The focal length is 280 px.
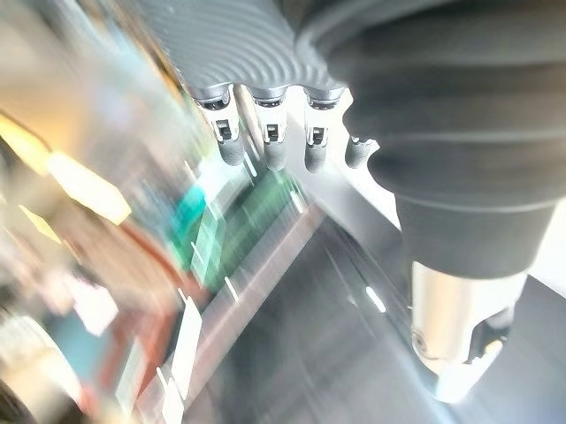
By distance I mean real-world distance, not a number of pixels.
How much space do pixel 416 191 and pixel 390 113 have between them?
0.050 feet

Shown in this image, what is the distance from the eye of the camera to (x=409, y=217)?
6.0cm

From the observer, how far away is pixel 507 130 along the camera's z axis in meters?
0.04

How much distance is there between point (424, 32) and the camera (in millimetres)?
38

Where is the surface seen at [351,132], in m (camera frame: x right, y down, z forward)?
(0.016, -0.025, 0.073)

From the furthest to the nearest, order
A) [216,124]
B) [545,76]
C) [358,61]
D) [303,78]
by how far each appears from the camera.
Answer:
[216,124]
[303,78]
[358,61]
[545,76]

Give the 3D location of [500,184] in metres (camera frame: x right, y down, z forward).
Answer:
(0.033, -0.007, 0.043)

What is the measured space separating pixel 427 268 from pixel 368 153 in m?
0.07

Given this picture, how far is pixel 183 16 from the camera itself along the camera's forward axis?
0.10 m

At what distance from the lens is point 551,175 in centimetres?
4.2

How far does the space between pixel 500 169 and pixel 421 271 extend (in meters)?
0.03

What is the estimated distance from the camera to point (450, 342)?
0.09 meters

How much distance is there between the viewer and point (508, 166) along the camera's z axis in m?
0.04

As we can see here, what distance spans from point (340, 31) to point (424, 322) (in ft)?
0.26

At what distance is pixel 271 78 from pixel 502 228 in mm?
81

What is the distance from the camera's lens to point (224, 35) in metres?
0.07

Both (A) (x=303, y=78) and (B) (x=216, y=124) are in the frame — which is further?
(B) (x=216, y=124)

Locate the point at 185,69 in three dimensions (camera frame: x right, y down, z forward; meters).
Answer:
(-0.044, -0.067, 0.119)

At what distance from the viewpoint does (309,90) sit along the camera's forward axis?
0.367 ft

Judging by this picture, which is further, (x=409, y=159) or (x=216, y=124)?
(x=216, y=124)

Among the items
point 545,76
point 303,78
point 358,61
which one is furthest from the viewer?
point 303,78

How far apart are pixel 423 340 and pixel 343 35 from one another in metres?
0.10

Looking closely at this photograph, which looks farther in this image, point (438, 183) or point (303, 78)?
point (303, 78)
